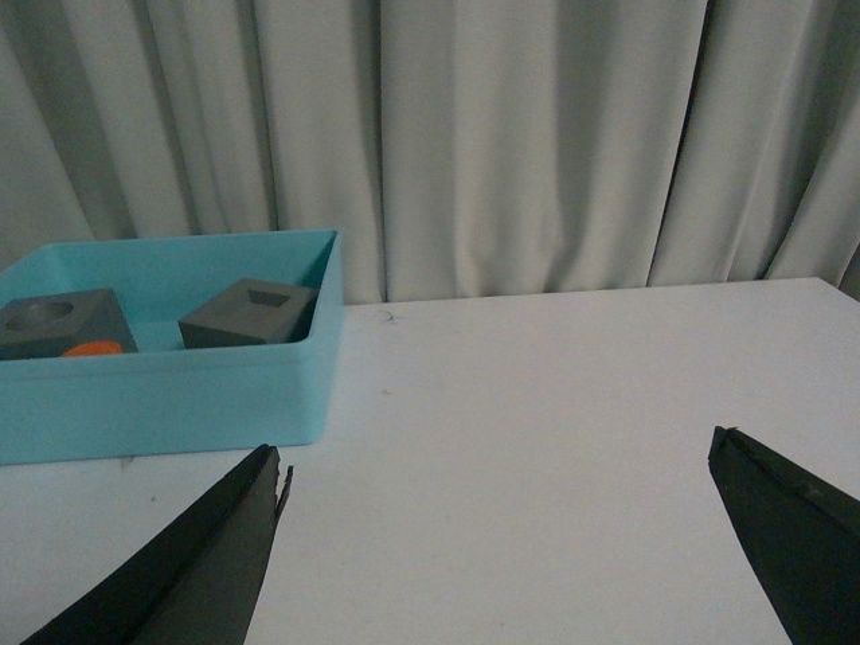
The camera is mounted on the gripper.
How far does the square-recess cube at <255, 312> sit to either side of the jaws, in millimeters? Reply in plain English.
The left-right offset of the square-recess cube at <255, 312> with respect to the end effector is 162 millimeters left.

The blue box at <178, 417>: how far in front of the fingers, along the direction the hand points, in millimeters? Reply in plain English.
The approach depth from the fingertips to the blue box at <178, 417> is about 248 millimeters.

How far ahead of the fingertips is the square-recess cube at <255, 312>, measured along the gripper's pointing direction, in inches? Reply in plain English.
Looking down the gripper's axis, the fingertips are behind the square-recess cube at <255, 312> by 13.2 inches.

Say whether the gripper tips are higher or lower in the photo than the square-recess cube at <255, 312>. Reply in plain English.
In the photo, the gripper tips appear lower than the square-recess cube at <255, 312>.

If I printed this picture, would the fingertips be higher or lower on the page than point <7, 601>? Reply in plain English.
In the picture, the fingertips appear higher than point <7, 601>.

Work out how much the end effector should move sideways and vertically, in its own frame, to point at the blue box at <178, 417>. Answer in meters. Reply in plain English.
In the gripper frame, pointing the fingers straight at the blue box at <178, 417> calls for a shift of 0.206 meters left and 0.198 meters down.

